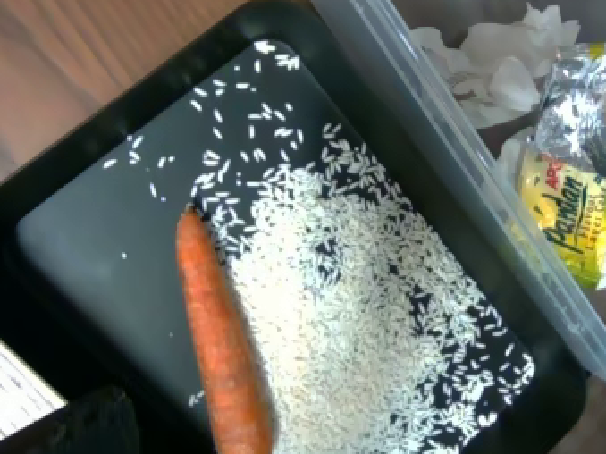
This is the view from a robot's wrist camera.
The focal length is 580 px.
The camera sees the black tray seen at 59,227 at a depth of 293 mm.
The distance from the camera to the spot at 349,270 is 311 mm.
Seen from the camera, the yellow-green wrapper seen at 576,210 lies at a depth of 289 mm.
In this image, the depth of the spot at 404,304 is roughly 316 mm.
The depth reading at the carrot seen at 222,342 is 284 mm.
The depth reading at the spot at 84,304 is 297 mm.
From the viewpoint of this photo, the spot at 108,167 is 292 mm away.
